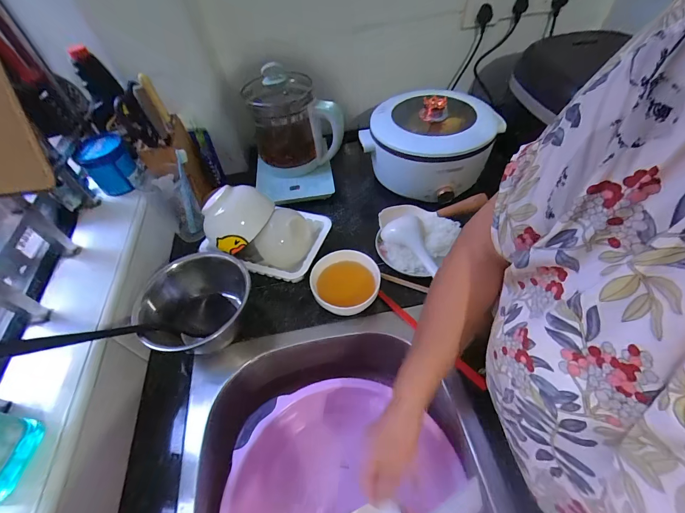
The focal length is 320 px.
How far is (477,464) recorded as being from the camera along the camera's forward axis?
41.3cm

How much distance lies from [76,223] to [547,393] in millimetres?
745

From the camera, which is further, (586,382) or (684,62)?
(586,382)

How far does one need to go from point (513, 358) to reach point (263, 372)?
1.258ft

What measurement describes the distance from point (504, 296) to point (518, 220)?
10.0 cm

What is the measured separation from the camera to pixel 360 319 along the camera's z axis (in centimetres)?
53.7

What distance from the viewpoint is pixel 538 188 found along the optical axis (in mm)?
261

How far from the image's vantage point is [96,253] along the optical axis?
0.535 m

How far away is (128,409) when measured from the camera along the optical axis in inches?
18.05

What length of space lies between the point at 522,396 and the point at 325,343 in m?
0.308

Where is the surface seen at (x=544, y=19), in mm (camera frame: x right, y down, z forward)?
(530, -623, 835)

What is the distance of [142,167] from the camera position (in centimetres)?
65.6

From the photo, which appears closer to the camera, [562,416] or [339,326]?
[562,416]

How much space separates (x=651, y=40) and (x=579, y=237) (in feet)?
0.400

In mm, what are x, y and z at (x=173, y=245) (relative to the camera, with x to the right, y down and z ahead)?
(-360, -23, 676)

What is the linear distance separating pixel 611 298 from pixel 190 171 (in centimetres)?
75.6

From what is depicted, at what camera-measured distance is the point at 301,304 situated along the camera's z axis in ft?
1.868

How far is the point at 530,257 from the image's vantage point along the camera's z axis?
276mm

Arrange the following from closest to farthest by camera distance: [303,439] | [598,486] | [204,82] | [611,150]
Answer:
[611,150], [598,486], [303,439], [204,82]

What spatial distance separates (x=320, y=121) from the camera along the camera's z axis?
678mm

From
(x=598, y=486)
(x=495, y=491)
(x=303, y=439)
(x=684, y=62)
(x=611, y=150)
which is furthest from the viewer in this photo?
(x=303, y=439)

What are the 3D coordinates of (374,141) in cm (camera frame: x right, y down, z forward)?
(6.5, -23.4, 64.6)

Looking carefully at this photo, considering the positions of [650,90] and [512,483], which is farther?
[512,483]
